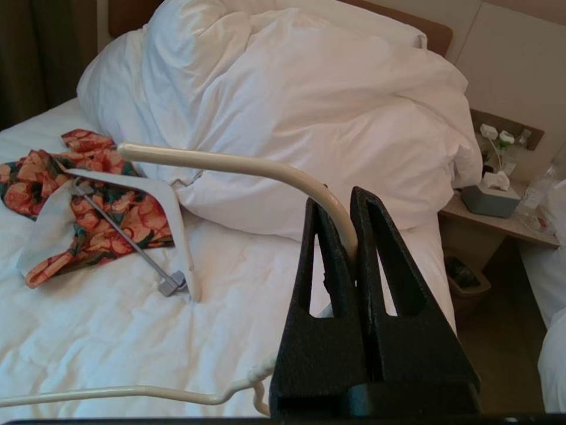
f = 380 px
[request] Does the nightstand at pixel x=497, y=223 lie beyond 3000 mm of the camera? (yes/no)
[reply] No
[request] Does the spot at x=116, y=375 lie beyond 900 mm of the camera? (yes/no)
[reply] No
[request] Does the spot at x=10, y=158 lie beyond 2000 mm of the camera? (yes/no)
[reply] No
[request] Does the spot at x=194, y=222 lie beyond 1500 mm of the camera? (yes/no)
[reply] No
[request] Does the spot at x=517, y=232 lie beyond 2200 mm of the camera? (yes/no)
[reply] No
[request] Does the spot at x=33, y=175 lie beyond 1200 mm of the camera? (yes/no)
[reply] No
